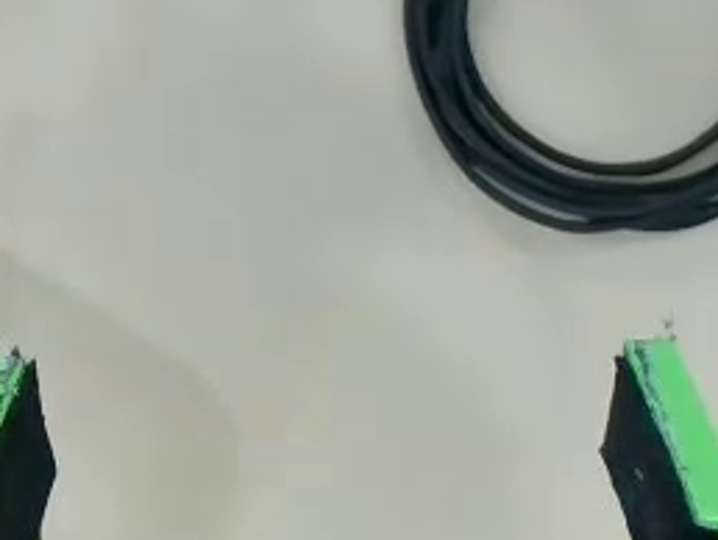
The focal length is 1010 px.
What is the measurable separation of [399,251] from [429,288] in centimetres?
1.7

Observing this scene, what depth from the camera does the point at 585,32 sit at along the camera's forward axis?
0.344 metres

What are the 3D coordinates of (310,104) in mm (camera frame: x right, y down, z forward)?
(-18, -60, 361)

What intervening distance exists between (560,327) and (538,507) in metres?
0.066

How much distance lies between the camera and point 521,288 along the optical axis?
1.153 ft

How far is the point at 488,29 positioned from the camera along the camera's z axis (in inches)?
13.75

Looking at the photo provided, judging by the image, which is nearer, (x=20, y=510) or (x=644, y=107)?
(x=20, y=510)

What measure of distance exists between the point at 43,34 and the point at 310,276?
0.472 feet

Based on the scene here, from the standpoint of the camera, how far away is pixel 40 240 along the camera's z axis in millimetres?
381

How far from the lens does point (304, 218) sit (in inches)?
14.29

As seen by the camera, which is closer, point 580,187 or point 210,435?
point 580,187

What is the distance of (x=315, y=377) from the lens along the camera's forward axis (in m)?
0.365

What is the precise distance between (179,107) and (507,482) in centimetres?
18.3

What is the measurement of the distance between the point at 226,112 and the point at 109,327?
9.3 cm

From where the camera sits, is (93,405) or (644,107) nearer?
(644,107)

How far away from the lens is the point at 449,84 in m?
0.344

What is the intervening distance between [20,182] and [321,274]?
12.6 cm

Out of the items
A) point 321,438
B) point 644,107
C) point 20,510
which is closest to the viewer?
point 20,510

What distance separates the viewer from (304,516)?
1.206ft

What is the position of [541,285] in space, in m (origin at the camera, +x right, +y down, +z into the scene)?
(0.064, 0.006, 0.350)

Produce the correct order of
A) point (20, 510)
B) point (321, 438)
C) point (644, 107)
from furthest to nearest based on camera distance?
point (321, 438)
point (644, 107)
point (20, 510)

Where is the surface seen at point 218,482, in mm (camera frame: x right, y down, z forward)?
(-52, 81, 373)

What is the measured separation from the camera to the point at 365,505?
364 mm
